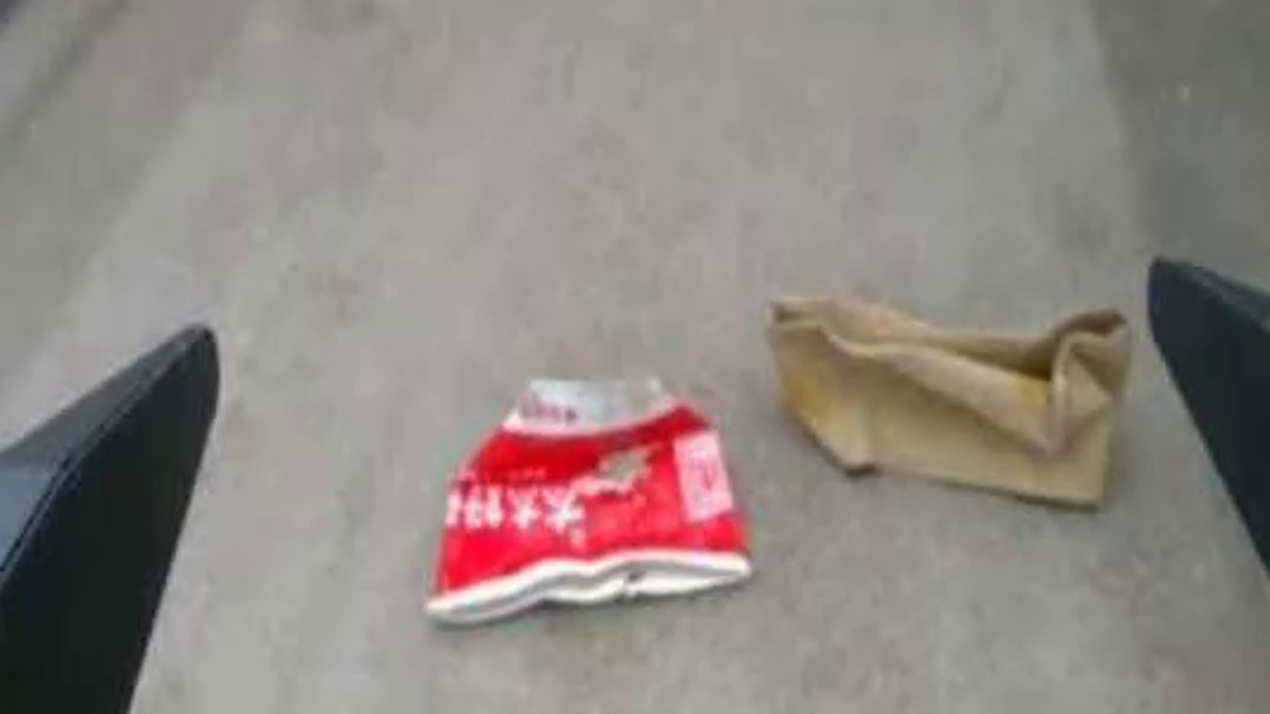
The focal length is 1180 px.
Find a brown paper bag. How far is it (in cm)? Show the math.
Position in the image: (954, 401)
Edges: (780, 395), (1117, 409)
Apparent size = sqrt((1117 - 780)^2 + (409 - 395)^2) = 337 px
Actual size: about 17.1 cm
Depth = focal length * actual size / apparent size = 1180 * 17.1 / 337 = 59.9 cm
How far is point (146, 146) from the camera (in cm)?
101.1
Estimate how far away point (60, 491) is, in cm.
9.3
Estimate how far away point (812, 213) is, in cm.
79.3
